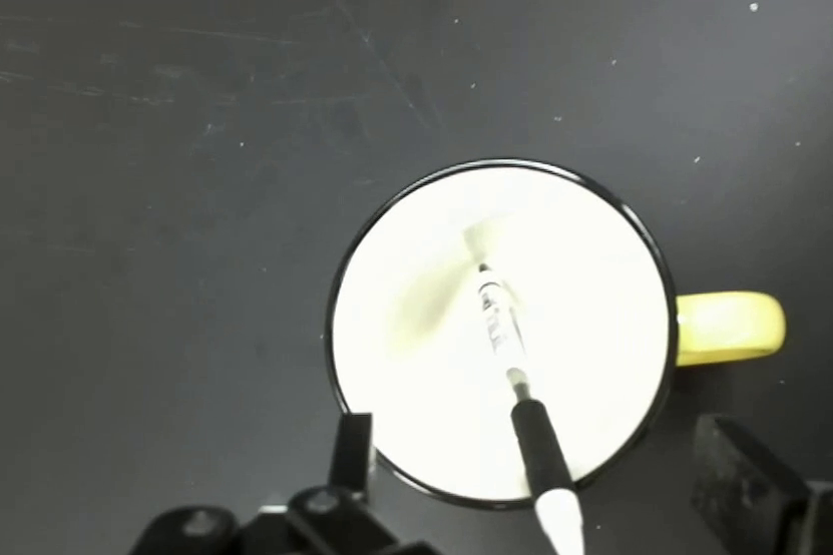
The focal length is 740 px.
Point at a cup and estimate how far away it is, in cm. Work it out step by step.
Position in the image: (517, 216)
Endpoints: (432, 174), (627, 450)
Span in the image = sqrt((627 - 432)^2 + (450 - 174)^2) = 338 px
Physical span ≈ 9.2 cm
Depth = focal length * physical span / span in the image = 740 * 9.2 / 338 = 20.1 cm
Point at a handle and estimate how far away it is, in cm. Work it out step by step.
Position in the image: (732, 322)
Endpoints: (727, 291), (732, 359)
Span in the image = sqrt((732 - 727)^2 + (359 - 291)^2) = 68 px
Physical span ≈ 1.9 cm
Depth = focal length * physical span / span in the image = 740 * 1.9 / 68 = 20.7 cm
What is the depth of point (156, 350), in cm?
32.7
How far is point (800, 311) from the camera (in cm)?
25.9
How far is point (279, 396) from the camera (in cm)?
30.9
